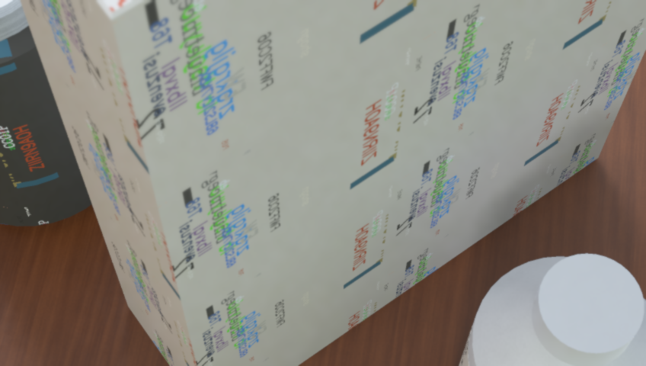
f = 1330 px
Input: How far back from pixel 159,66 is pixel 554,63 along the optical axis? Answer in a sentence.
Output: The depth of pixel 554,63 exceeds that of pixel 159,66 by 14.9 centimetres.
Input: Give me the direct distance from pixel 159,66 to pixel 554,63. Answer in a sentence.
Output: The vector from pixel 159,66 to pixel 554,63 has a length of 18.2 centimetres.
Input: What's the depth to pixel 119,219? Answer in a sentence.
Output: Along the camera's viewing axis, pixel 119,219 is 38.5 centimetres out.
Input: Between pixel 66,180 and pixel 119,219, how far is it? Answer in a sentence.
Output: A straight line from pixel 119,219 to pixel 66,180 would be 11.3 centimetres long.
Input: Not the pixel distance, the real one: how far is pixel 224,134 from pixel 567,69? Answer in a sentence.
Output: Going straight from pixel 224,134 to pixel 567,69 covers 15.7 centimetres.
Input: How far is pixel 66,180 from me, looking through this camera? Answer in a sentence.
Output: The distance between the lens and pixel 66,180 is 49.1 centimetres.
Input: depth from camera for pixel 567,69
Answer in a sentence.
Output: In this image, the depth of pixel 567,69 is roughly 42.4 centimetres.
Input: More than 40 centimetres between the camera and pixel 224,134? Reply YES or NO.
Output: NO.
